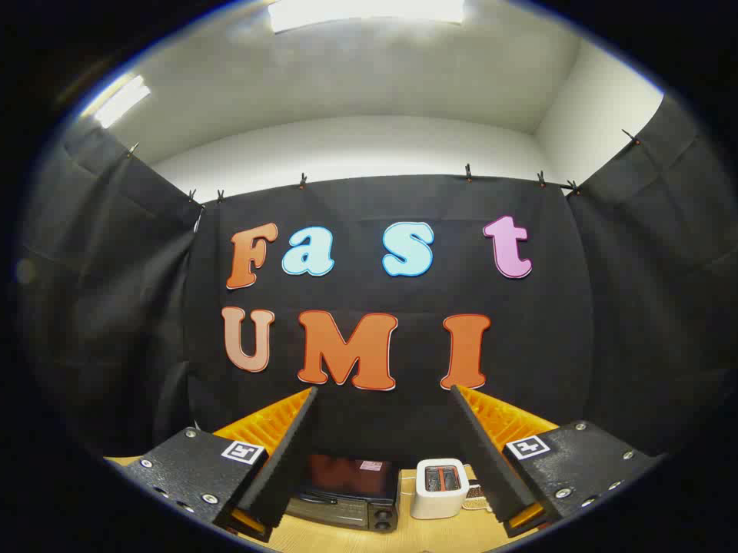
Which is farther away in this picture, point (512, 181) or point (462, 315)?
Point (512, 181)

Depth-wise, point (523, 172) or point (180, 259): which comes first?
Point (180, 259)

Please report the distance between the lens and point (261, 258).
0.938 m

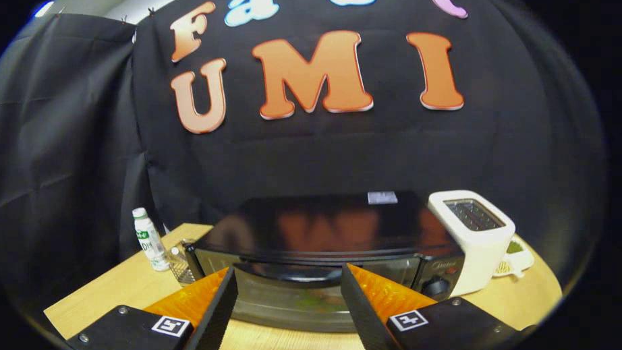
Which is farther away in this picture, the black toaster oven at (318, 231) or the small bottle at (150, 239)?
The small bottle

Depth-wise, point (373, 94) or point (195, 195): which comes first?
Point (373, 94)

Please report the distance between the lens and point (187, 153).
0.745 m

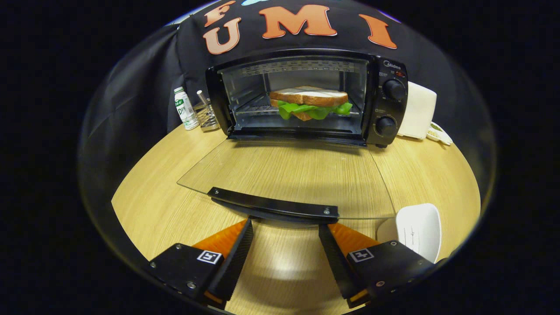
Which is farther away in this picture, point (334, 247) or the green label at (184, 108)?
The green label at (184, 108)

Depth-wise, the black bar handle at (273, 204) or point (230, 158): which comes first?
The black bar handle at (273, 204)

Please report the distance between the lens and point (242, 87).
0.252 m

